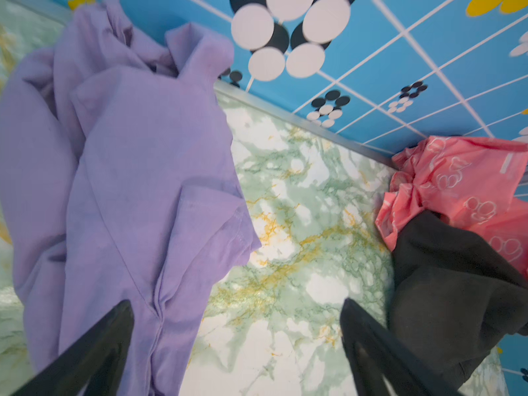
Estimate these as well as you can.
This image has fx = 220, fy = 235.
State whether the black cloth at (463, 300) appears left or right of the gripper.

right

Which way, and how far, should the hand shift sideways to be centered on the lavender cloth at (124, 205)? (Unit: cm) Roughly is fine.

left 9

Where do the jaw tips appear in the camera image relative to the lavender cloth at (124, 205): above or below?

below

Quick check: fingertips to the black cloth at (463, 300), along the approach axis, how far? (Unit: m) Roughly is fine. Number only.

0.16

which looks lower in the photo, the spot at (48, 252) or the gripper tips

the gripper tips

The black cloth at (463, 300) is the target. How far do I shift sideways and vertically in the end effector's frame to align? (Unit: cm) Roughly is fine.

right 35, down 22

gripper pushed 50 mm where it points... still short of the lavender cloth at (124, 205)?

yes

